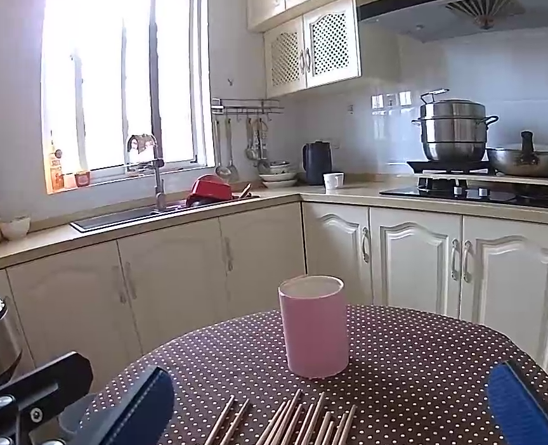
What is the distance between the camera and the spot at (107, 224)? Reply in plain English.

Maybe 1.46 meters.

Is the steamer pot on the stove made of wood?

No, it is made of metal.

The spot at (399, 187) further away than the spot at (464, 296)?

Yes.

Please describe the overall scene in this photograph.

The photograph shows a bright kitchen with cream-coloured cabinets, a sink beneath a window, and cookware on a stove. In the foreground, a round table with a dotted covering holds a cylindrical container and a group of thin sticks. Parts of a gripper are visible at the lower edges of the image.

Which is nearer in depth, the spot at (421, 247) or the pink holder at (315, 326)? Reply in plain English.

It's the pink holder at (315, 326).

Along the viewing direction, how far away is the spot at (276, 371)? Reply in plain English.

0.49 meters or so.

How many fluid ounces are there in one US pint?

16 fluid ounces.

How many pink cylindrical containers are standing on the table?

One.

